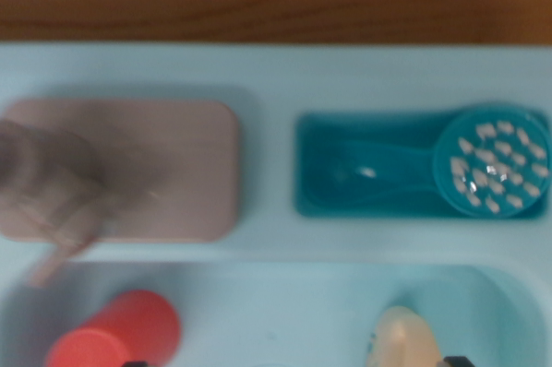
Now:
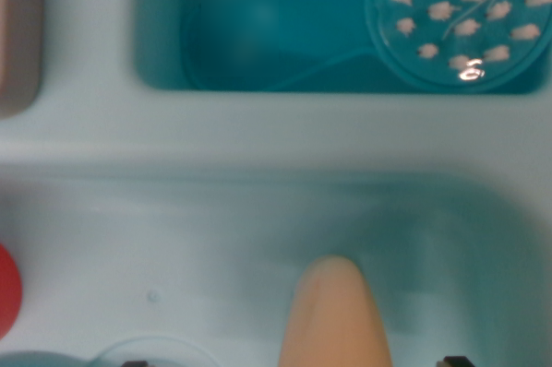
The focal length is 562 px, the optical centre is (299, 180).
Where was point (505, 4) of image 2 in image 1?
[519, 176]
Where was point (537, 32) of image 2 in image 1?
[538, 191]
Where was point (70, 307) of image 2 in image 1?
[213, 343]
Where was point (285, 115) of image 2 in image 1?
[386, 233]
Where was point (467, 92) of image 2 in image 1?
[496, 218]
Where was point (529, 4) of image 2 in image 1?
[534, 177]
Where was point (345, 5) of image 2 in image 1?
[418, 160]
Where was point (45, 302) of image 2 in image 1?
[196, 340]
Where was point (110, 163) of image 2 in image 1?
[278, 261]
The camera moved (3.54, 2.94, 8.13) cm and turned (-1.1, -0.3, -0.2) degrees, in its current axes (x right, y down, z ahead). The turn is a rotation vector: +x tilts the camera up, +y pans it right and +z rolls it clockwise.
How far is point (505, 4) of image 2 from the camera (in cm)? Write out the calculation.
Same point in image 1: (519, 176)
Lens distortion: small
Without the rotation = (519, 176) rotated by (1.1, 0.3, 0.2) degrees = (523, 166)
Disparity in y = 166 − 4 = 162 px
Pixels from centre = 166 − 180 = -14 px
Depth = (focal length × move down − pixels from centre × move ahead) ÷ disparity = (562 × 2.94 − (-14) × 8.13) ÷ 162 = (1652.28 − (-113.82)) ÷ 162 = 1766.1 ÷ 162 = 10.9 cm
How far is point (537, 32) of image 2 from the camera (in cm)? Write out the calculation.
Same point in image 1: (538, 191)
Lens distortion: small
Without the rotation = (538, 191) rotated by (1.1, 0.3, 0.2) degrees = (541, 181)
Disparity in y = 181 − 32 = 149 px
Pixels from centre = 181 − 180 = 1 px
Depth = (focal length × move down − pixels from centre × move ahead) ÷ disparity = (562 × 2.94 − 1 × 8.13) ÷ 149 = (1652.28 − 8.13) ÷ 149 = 1644.15 ÷ 149 = 11.0 cm
